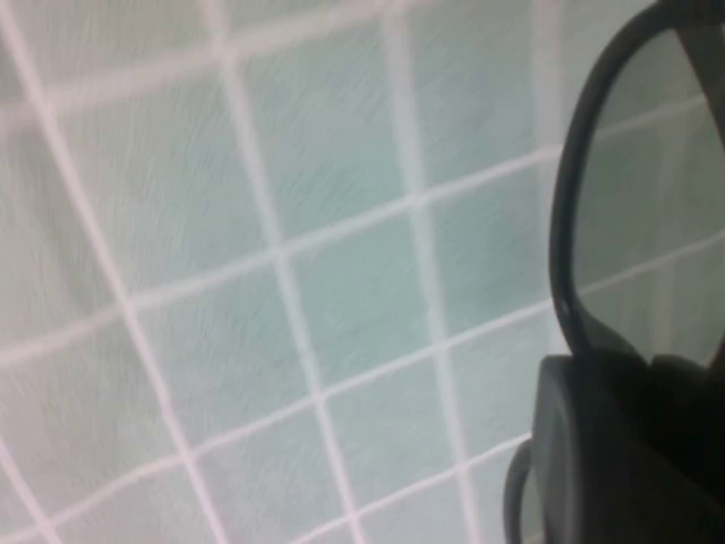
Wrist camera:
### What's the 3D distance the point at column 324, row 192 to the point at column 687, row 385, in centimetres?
11.6

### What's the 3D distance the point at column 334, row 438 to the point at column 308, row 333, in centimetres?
4.0

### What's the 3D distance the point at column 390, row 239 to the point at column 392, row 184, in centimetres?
1.7

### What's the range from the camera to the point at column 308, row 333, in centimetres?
20.9

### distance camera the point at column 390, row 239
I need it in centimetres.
20.7

